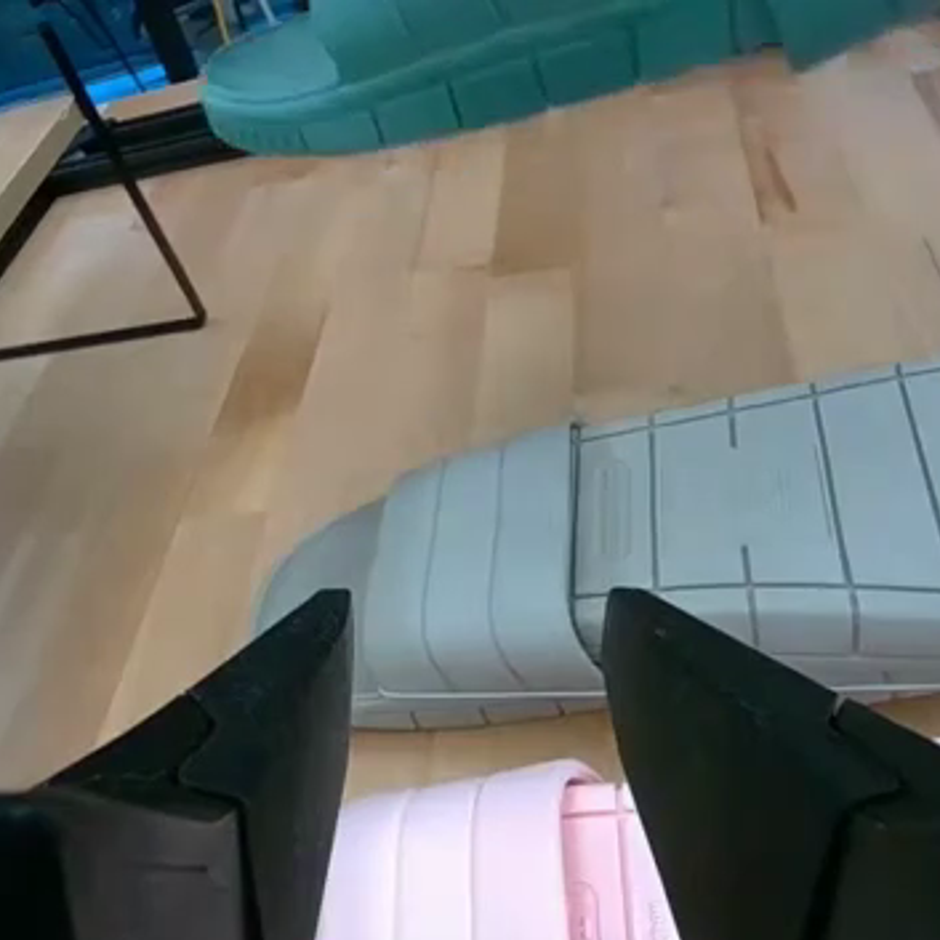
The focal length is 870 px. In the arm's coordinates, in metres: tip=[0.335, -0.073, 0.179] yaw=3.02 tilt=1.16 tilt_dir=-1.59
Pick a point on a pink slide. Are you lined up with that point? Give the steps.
Pink slide: pixel (515, 832)
Going straight down, the gripper lands: below the picture
Offset right in the picture ~ -0.008 m
Offset up in the picture ~ 0.031 m
Picture right, in the arm's axes = (cos(yaw), sin(yaw)) = (cos(3.02), sin(3.02)) = (-0.993, 0.121)
Picture up, in the arm's axes = (-sin(yaw), cos(yaw)) = (-0.121, -0.993)
Move = offset right * picture right + offset up * picture up = -0.008 * (-0.993, 0.121) + 0.031 * (-0.121, -0.993) = (0.004, -0.032) m
Goal = tip + move = (0.335, -0.073) + (0.004, -0.032) = (0.339, -0.105) m
Length of the move = sqrt(0.004**2 + (-0.032)**2) = 0.032 m
Lined up (within 0.02 m)? 0.032 >= 0.02, so no
